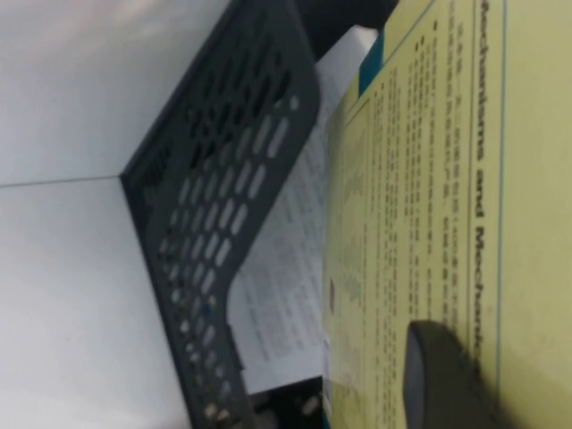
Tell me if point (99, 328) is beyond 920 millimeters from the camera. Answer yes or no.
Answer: no
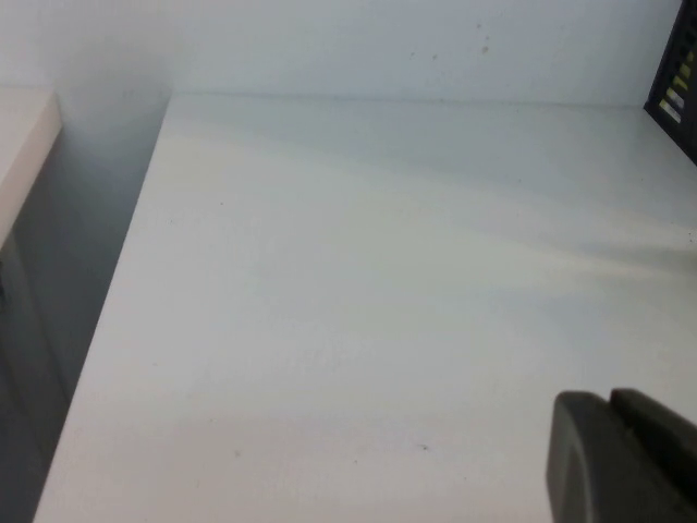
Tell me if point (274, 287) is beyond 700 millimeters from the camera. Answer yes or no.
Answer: no
